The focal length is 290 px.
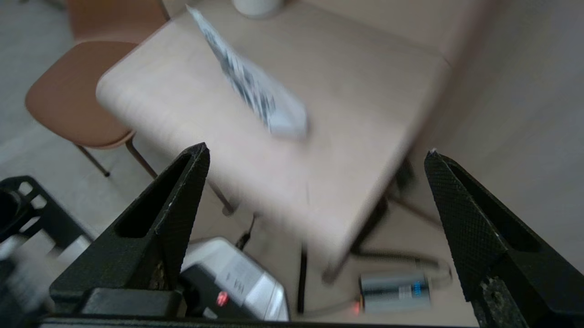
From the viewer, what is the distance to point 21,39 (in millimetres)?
1855

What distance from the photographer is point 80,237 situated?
529 millimetres

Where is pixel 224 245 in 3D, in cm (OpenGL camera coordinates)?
(-20.8, -24.3, -88.3)

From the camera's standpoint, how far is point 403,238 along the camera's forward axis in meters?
1.090

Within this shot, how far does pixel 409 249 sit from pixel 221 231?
2.323 ft

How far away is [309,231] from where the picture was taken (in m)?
0.337

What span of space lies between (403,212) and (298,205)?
0.895 metres

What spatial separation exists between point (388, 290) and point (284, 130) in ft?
2.672

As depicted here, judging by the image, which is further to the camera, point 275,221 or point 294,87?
point 294,87

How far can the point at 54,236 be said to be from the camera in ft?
1.750

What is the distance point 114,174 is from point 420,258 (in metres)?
1.326

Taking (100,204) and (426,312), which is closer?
(426,312)

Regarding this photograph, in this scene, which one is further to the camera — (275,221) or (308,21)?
(308,21)

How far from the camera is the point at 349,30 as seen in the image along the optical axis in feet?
1.712

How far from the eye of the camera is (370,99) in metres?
0.437

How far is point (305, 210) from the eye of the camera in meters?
0.352

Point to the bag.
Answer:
[249, 81]

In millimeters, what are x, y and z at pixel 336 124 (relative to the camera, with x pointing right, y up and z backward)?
(59, 57, -416)
